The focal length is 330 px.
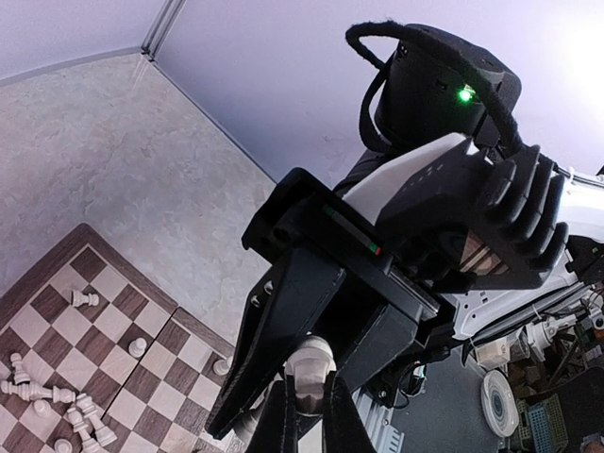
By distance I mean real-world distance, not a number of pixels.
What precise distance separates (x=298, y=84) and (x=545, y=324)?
1.296 metres

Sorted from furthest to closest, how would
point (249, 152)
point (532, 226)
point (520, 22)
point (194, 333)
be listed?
point (249, 152), point (520, 22), point (194, 333), point (532, 226)

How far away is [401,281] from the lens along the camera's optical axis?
0.125m

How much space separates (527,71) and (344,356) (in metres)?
0.564

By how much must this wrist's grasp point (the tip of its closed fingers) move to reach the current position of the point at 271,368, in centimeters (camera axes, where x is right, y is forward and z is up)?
(-1.2, 1.4, 0.2)

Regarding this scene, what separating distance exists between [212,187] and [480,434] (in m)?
0.768

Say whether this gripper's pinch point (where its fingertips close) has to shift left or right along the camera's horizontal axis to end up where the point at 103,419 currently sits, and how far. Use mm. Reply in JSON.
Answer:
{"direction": "left", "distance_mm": 177}

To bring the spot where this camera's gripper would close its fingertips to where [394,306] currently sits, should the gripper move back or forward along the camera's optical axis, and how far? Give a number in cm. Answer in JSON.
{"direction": "forward", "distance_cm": 2.4}

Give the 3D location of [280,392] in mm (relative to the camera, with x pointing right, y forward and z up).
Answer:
(-6, 80, -43)

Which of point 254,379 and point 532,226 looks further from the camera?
point 254,379

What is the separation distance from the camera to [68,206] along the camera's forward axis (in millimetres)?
332

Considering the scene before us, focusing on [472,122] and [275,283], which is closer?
[275,283]

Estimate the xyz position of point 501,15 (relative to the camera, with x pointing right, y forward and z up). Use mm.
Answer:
(320, 395, 341)

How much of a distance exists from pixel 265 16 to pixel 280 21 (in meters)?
0.032

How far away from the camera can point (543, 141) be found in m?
0.472

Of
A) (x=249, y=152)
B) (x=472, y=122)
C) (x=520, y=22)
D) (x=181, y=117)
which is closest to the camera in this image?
(x=472, y=122)

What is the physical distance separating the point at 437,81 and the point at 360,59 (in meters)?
0.438

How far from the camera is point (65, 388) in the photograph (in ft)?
0.711

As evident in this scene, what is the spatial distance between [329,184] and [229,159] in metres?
0.211

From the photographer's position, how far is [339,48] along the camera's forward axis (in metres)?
0.524

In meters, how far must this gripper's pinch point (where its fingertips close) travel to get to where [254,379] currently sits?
0.023

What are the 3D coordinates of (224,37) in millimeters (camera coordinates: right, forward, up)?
(-157, 579, 378)

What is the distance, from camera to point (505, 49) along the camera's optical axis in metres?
0.423

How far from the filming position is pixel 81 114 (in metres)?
0.407

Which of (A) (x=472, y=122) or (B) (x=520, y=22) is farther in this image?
(B) (x=520, y=22)

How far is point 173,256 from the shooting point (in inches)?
15.69

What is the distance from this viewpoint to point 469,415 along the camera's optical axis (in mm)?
593
